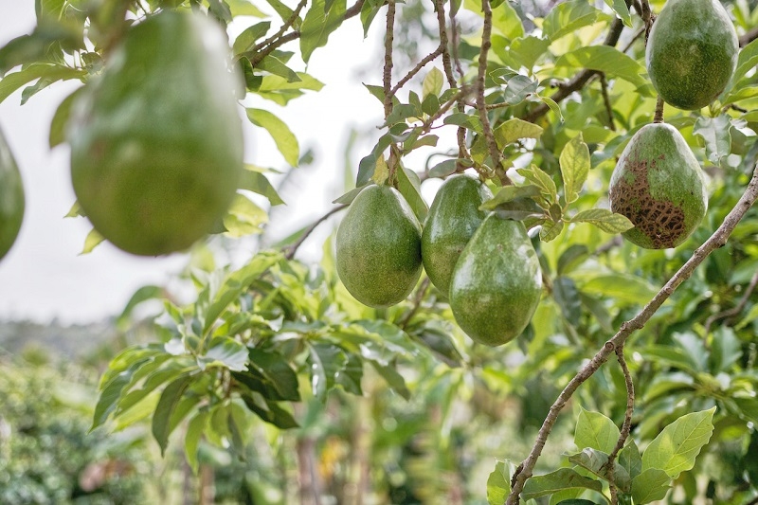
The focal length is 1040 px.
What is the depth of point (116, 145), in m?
0.621
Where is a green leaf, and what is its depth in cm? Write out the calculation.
Position in the image: (605, 63)
Edges: (561, 55), (646, 72)
Span in pixels = sqrt((646 - 561)**2 + (72 - 55)**2) = 87 px
Actual span ~ 8.8 cm
Depth = focal length * actual span / span in pixels = 1040 * 8.8 / 87 = 105.2 cm
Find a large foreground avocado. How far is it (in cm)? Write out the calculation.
Position in the image: (158, 136)
Edges: (139, 254), (181, 13)
Span in pixels = sqrt((181 - 139)**2 + (254 - 13)**2) = 245 px
Actual span ~ 14.7 cm
Depth = focal length * actual span / span in pixels = 1040 * 14.7 / 245 = 62.4 cm
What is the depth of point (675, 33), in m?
0.900
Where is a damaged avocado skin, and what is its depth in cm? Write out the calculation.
Position in the image: (658, 188)
Edges: (654, 123), (663, 248)
Span in pixels = sqrt((663 - 654)**2 + (248 - 123)**2) = 125 px
Actual span ~ 10.7 cm
Depth = focal length * actual span / span in pixels = 1040 * 10.7 / 125 = 89.0 cm
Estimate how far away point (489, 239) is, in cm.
82.4
